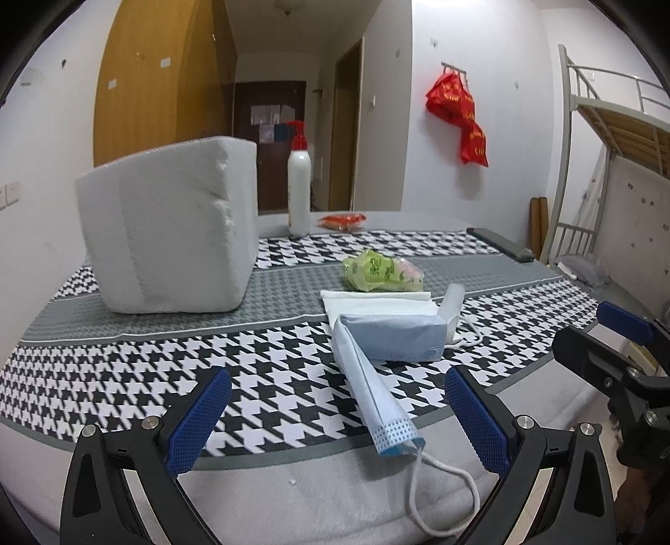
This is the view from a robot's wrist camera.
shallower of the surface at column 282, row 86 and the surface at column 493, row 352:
the surface at column 493, row 352
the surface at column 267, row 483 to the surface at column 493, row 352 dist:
0.210 metres
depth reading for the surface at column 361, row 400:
0.125 metres
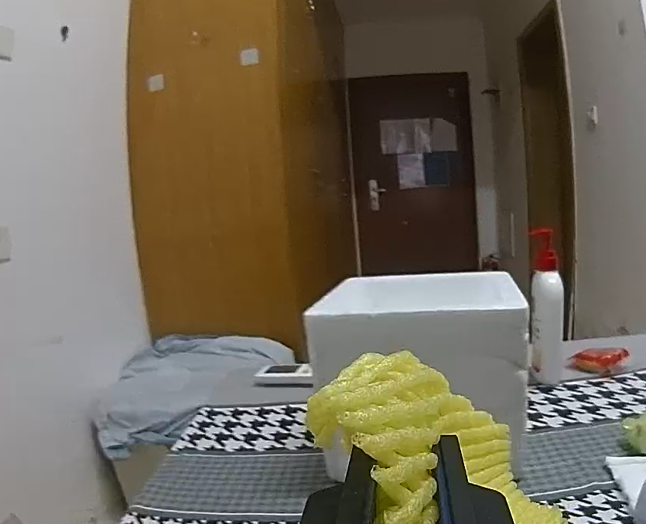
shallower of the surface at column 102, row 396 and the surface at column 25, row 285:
the surface at column 25, row 285
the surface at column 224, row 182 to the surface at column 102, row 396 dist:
0.818 metres
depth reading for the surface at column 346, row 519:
0.078 metres
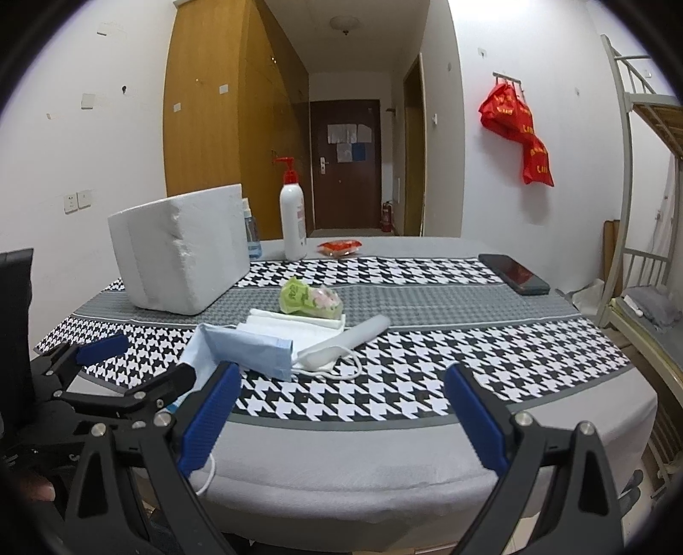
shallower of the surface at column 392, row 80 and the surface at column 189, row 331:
the surface at column 189, row 331
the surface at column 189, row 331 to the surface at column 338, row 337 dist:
0.193 metres
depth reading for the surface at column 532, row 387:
0.183 metres
